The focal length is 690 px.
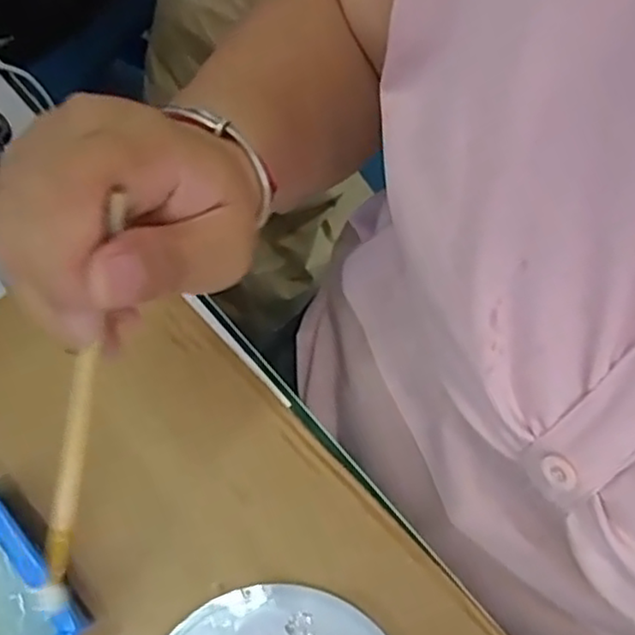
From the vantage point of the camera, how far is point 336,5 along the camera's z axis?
14.65 inches

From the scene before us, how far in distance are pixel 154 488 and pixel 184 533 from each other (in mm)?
27

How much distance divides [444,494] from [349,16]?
0.25 meters

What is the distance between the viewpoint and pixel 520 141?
23.9 cm

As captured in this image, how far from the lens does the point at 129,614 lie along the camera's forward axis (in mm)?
314

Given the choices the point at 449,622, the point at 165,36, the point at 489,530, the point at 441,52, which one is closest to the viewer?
the point at 441,52

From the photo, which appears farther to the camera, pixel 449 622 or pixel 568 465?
pixel 449 622

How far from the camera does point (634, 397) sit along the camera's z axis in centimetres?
23.0

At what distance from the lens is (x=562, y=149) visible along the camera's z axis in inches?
9.05

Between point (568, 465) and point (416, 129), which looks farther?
point (416, 129)

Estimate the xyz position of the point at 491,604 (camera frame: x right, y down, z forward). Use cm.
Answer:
(9.7, 16.1, 37.2)

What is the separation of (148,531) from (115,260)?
0.19 meters

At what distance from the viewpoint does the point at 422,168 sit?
287 millimetres

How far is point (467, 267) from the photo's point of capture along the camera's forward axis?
10.38 inches

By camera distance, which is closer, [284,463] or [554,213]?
[554,213]

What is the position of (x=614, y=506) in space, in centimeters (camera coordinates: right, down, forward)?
(10.7, 6.8, 24.4)

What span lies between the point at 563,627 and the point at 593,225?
0.814ft

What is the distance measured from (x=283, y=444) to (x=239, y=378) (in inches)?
1.62

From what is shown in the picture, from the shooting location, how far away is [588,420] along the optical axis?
0.24 m

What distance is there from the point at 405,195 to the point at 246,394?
13.1cm

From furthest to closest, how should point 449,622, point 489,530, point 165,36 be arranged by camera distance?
point 165,36 → point 489,530 → point 449,622

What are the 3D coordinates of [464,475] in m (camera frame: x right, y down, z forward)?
(0.078, 0.084, 0.359)

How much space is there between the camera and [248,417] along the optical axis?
352mm
